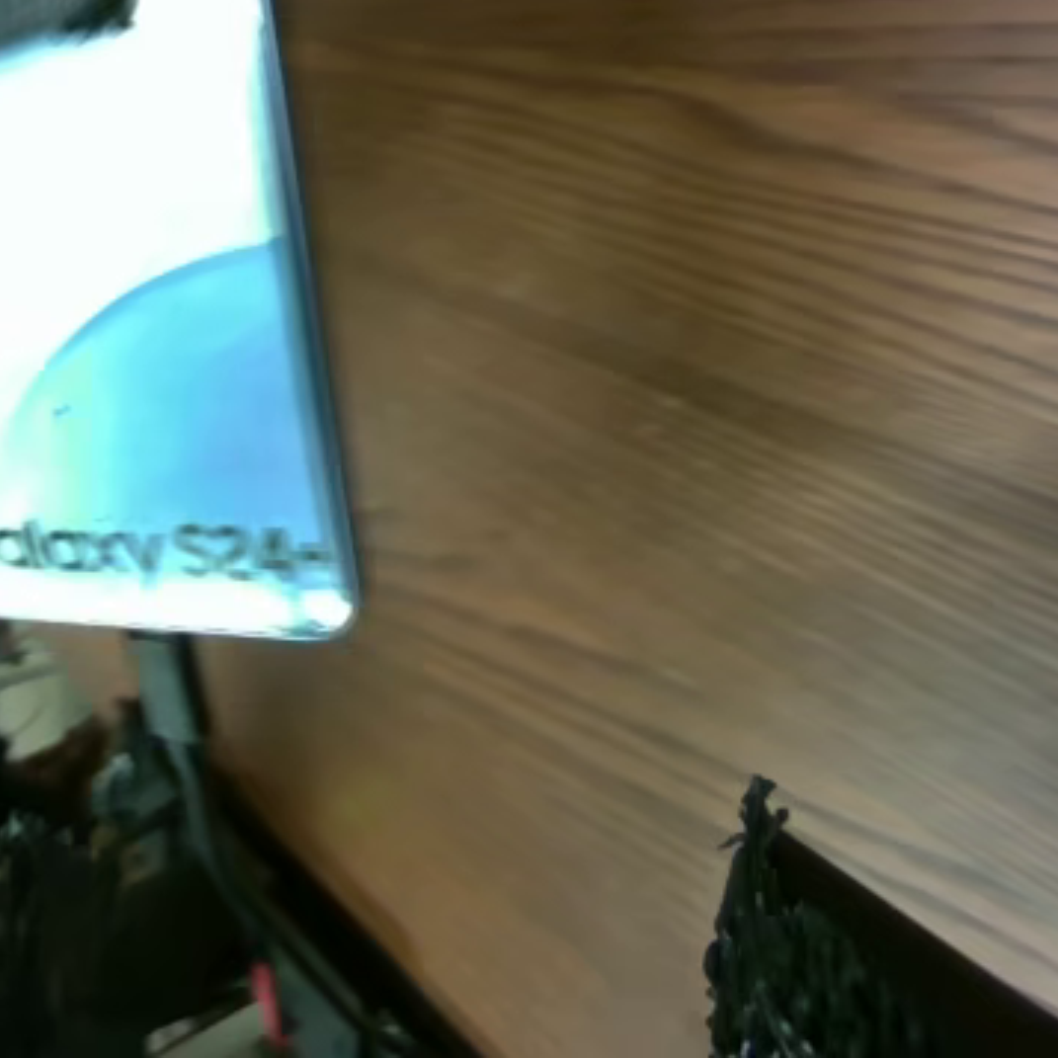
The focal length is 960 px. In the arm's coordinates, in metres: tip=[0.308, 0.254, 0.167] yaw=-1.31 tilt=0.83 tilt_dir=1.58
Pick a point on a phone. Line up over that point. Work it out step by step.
Phone: pixel (57, 185)
Spot straight below the gripper: (1000, 547)
Error right in the image ≈ -0.068 m
Error up in the image ≈ 0.069 m
Image right, in the arm's axes = (cos(yaw), sin(yaw)) = (cos(-1.31), sin(-1.31)) = (0.258, -0.966)
Image up, in the arm's axes = (-sin(yaw), cos(yaw)) = (0.966, 0.258)
Move = error right × image right + error up × image up = -0.068 × (0.258, -0.966) + 0.069 × (0.966, 0.258) = (0.049, 0.083) m
Goal = tip + move = (0.308, 0.254) + (0.049, 0.083) = (0.357, 0.337) m
Distance to move = √(0.049² + 0.083²) = 0.096 m
Lined up already (within 0.02 m)? 0.096 ≥ 0.02, so no
